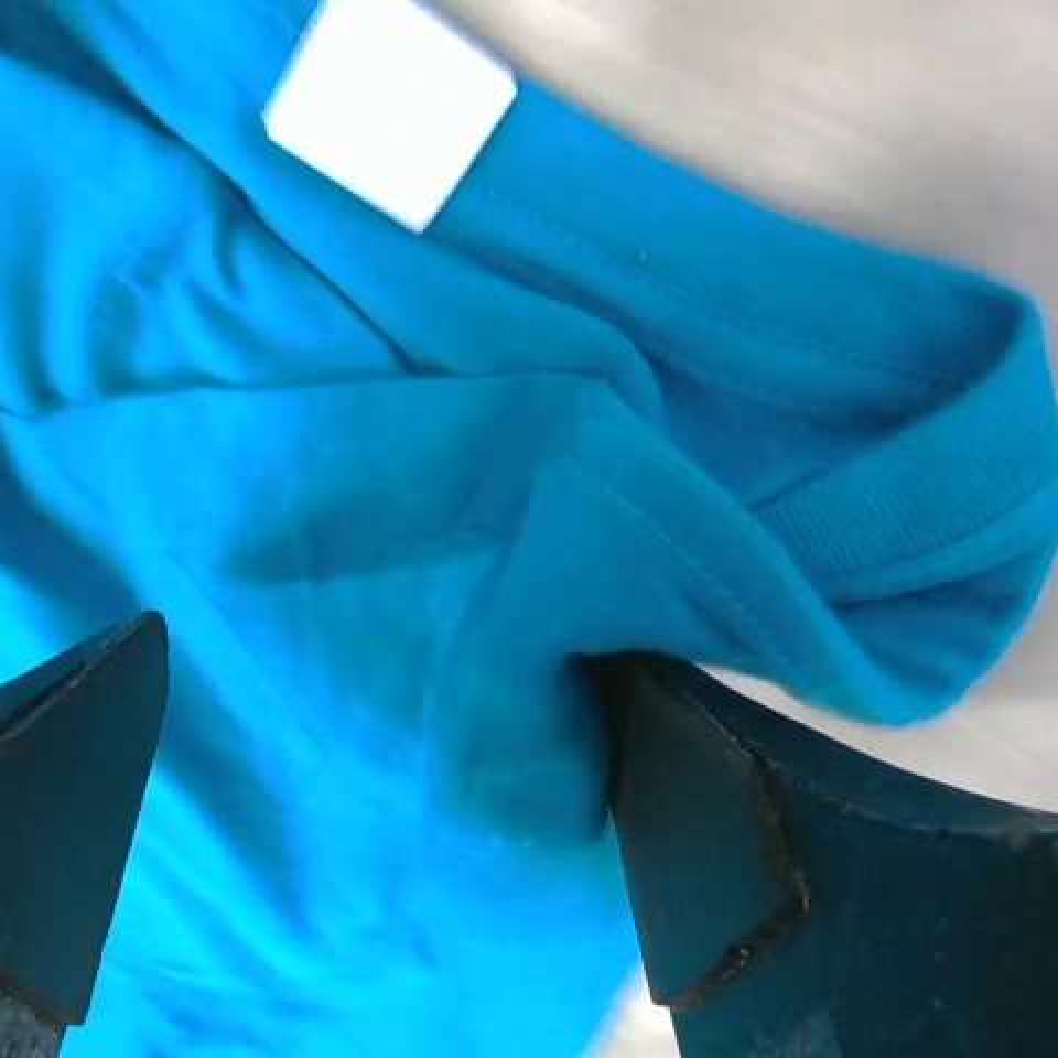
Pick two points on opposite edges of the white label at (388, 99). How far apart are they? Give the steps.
True size ~ 2.8 cm
Edge pixels: (303, 43), (475, 157)
Size in pixels = sqrt((475 - 303)**2 + (157 - 43)**2) = 206 px
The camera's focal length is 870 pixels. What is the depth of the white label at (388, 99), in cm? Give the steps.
Distance = focal length * true size / size in pixels = 870 * 2.8 / 206 = 11.8 cm
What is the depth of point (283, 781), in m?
0.18
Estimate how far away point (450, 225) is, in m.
0.12
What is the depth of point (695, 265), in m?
0.12
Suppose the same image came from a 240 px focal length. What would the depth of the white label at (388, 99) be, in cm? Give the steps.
Distance = focal length * true size / size in pixels = 240 * 2.8 / 206 = 3.3 cm
